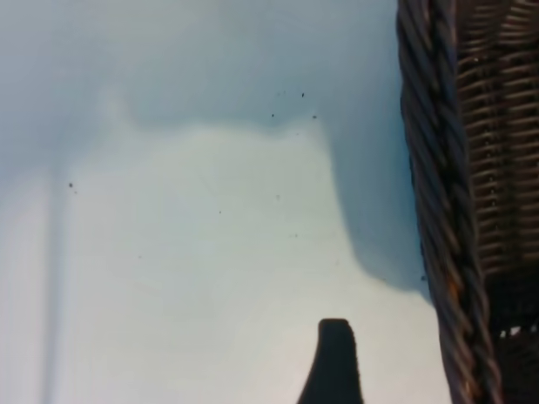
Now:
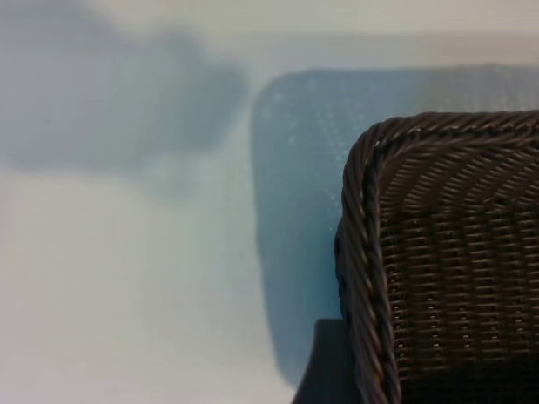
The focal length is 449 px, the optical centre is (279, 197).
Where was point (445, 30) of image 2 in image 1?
out of view
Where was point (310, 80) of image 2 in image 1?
out of view
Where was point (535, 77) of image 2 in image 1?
out of view
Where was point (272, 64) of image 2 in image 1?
out of view
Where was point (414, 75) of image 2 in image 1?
out of view
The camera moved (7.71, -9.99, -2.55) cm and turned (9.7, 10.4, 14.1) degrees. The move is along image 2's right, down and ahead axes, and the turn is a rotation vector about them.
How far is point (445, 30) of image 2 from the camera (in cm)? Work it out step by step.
Same point in image 1: out of view, so can't triangulate
Estimated depth ~ 18.1 cm
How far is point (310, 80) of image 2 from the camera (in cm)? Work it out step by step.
Same point in image 1: out of view, so can't triangulate
Estimated depth ~ 17.1 cm
